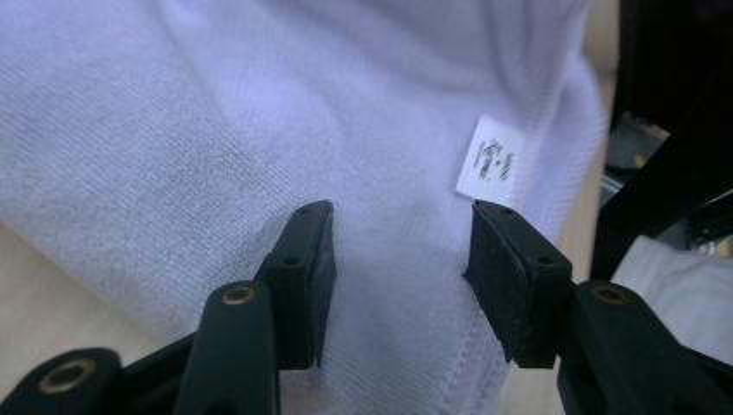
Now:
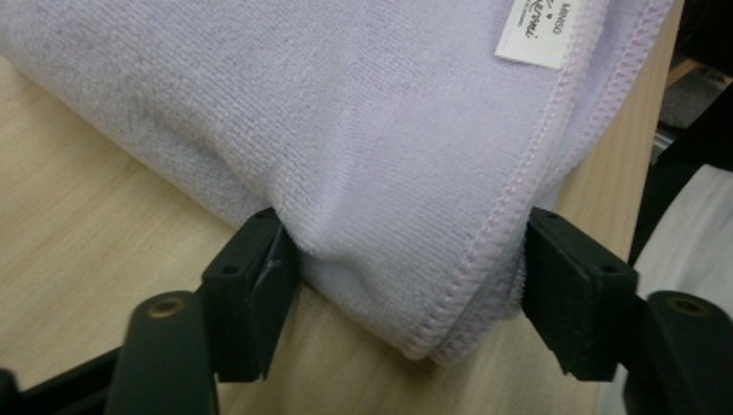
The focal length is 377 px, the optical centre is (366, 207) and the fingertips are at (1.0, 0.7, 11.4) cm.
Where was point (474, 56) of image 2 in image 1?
[435, 194]
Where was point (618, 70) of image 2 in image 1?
[555, 204]
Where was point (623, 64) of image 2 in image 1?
[559, 201]
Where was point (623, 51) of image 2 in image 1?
[559, 189]
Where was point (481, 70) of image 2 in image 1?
[441, 207]
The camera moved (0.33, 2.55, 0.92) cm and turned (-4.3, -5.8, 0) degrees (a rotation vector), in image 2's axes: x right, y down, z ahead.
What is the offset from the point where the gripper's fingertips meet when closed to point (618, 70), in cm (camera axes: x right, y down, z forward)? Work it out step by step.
Same point in image 1: (555, 204)
Lens distortion: small
With the camera's turn undone = (555, 204) rotated by (4.3, 5.8, 0) degrees = (606, 175)
Parallax in y = 175 - 70 = 105 px
Pixels from centre = 175 - 207 = -32 px
Depth = (focal length * move down - pixels from centre * move ahead) / parallax = (377 * 2.55 - (-32) * 0.92) / 105 = (961.35 - (-29.44)) / 105 = 990.79 / 105 = 9.4 cm
Right of the camera = (x - centre x) * depth / focal length = (618 - 366) * 9.4 / 377 = 6.3 cm
Down from the camera = (y - centre y) * depth / focal length = (70 - 207) * 9.4 / 377 = -3.4 cm
Offset = (right, down, depth) - fingertips = (6.3, -3.4, 9.4) - (1.0, 0.7, 11.4) = (5.3, -4.1, -2.0) cm
Between the fingers? no
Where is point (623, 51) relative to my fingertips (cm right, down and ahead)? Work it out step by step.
Same point in image 1: (559, 189)
Lens distortion: small
With the camera's turn undone = (559, 189) rotated by (4.3, 5.8, 0) degrees = (612, 158)
Parallax in y = 158 - 51 = 107 px
Pixels from centre = 158 - 207 = -49 px
Depth = (focal length * move down - pixels from centre * move ahead) / parallax = (377 * 2.55 - (-49) * 0.92) / 107 = (961.35 - (-45.08)) / 107 = 1006.43 / 107 = 9.4 cm
Right of the camera = (x - centre x) * depth / focal length = (623 - 366) * 9.4 / 377 = 6.4 cm
Down from the camera = (y - centre y) * depth / focal length = (51 - 207) * 9.4 / 377 = -3.9 cm
Offset = (right, down, depth) - fingertips = (6.4, -3.9, 9.4) - (1.0, 0.7, 11.4) = (5.4, -4.6, -2.0) cm
Between the fingers? no
